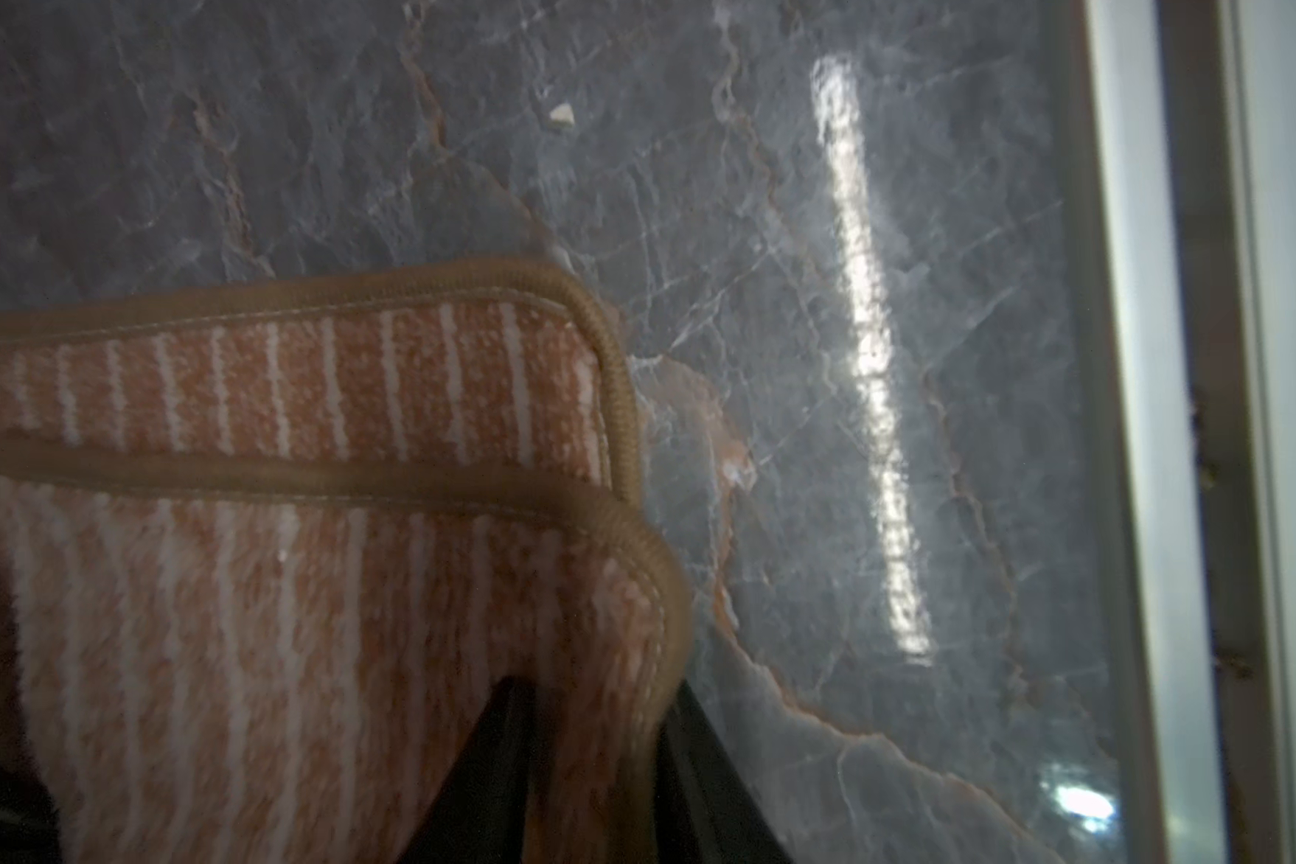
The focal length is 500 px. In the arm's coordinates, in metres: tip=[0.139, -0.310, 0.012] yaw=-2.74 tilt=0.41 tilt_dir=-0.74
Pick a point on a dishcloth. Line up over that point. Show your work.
Dishcloth: pixel (273, 591)
Where the gripper would land: (593, 697)
Gap right in the image ≈ -0.066 m
Gap up in the image ≈ 0.017 m
Image right, in the arm's axes = (cos(yaw), sin(yaw)) = (cos(-2.74), sin(-2.74)) = (-0.920, -0.391)
Image up, in the arm's axes = (-sin(yaw), cos(yaw)) = (0.391, -0.920)
Move = gap right × image right + gap up × image up = -0.066 × (-0.920, -0.391) + 0.017 × (0.391, -0.920) = (0.067, 0.010) m
Goal = tip + move = (0.139, -0.310) + (0.067, 0.010) = (0.206, -0.300) m
Length of the move = √(0.067² + 0.010²) = 0.068 m
Lined up to begin with (within 0.02 m)? 0.068 ≥ 0.02, so no
